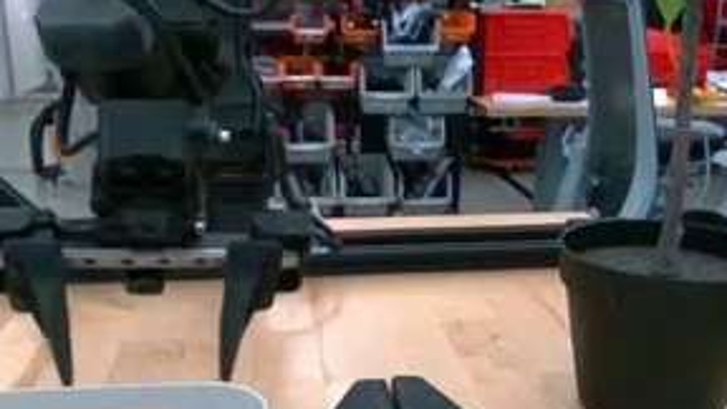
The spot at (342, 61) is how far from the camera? 232.9 centimeters
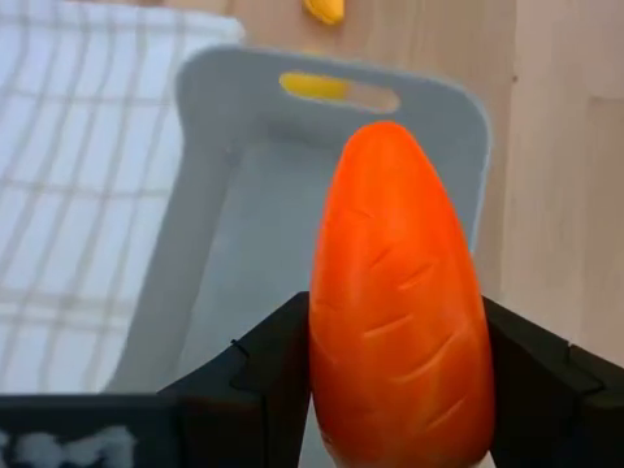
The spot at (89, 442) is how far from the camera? 3.7 centimeters
